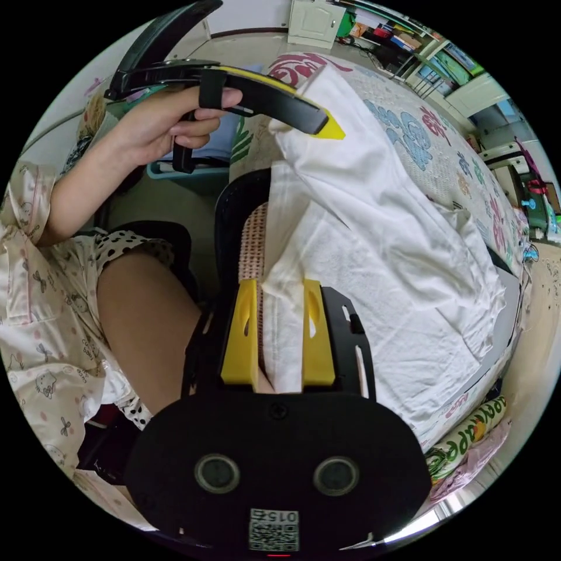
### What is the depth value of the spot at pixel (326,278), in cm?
15.5

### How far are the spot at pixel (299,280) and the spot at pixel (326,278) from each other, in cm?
2.6

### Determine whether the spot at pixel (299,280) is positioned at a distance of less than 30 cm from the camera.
yes

